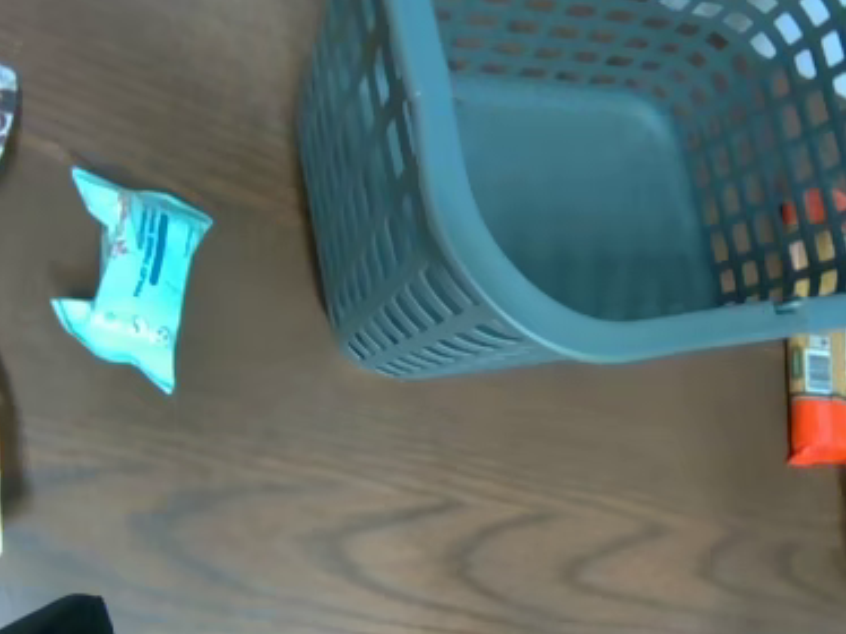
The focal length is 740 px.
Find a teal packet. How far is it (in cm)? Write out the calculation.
Position in the image: (123, 324)
Endpoints: (106, 358), (143, 192)
Span in the image = √((143 − 106)² + (358 − 192)²) = 170 px
Physical span ≈ 10.3 cm
Distance = focal length × physical span / span in the image = 740 × 10.3 / 170 = 44.8 cm
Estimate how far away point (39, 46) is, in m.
0.466
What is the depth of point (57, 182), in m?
0.456
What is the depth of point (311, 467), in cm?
49.3
